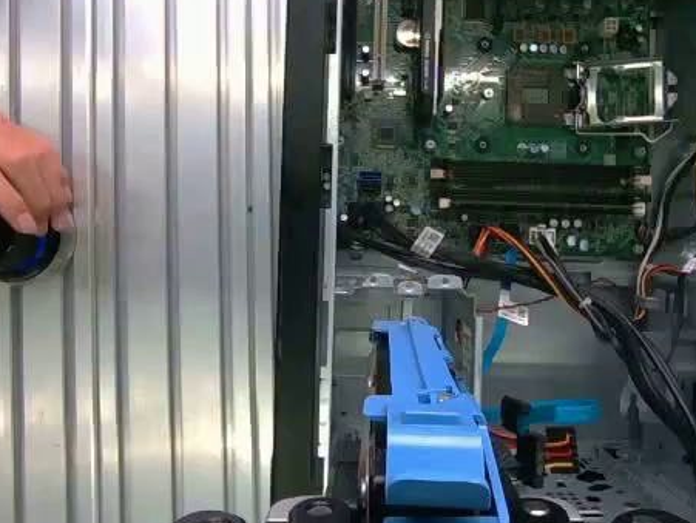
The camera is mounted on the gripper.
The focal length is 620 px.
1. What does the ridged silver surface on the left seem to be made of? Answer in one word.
Metal
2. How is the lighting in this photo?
The scene is brightly lit, with shiny reflections on the ridged surface at the left.
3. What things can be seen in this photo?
An open computer case with a green circuit board, cables and a blue plastic carrier, next to a ridged metal surface and a hand holding a round dark object.
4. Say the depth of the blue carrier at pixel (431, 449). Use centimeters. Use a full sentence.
The distance between the lens and the blue carrier at pixel (431, 449) is 11.3 centimetres.
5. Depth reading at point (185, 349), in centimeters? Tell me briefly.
The distance between the lens and point (185, 349) is 47.7 centimetres.
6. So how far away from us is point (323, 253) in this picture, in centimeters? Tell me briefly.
The distance between the lens and point (323, 253) is 29.9 centimetres.
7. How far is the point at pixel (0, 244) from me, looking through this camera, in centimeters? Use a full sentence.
The point at pixel (0, 244) is at a depth of 42.9 centimetres.
